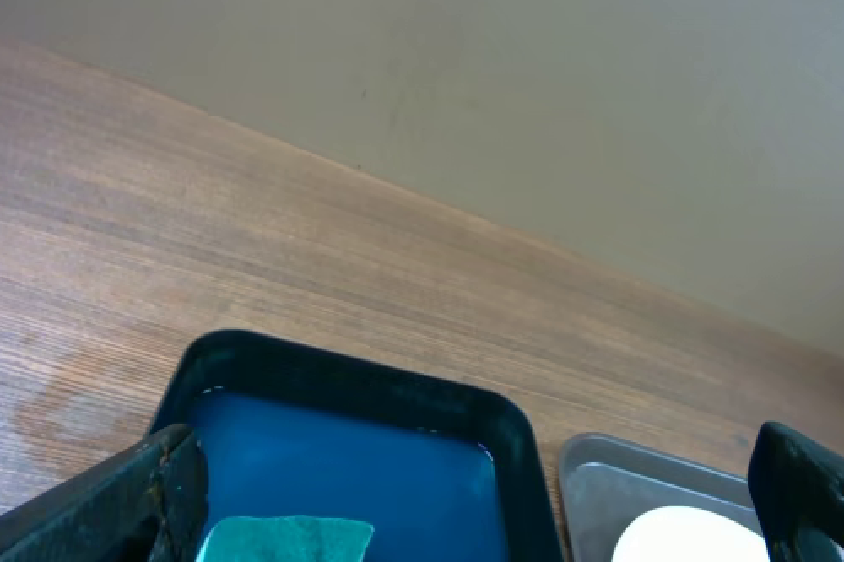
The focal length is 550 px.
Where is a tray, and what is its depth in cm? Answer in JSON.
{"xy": [340, 436], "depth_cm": 29.9}
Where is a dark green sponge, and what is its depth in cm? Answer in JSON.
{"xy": [330, 535], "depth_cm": 22.0}
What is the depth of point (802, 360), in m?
0.700
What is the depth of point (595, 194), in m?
0.628
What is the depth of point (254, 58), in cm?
54.1
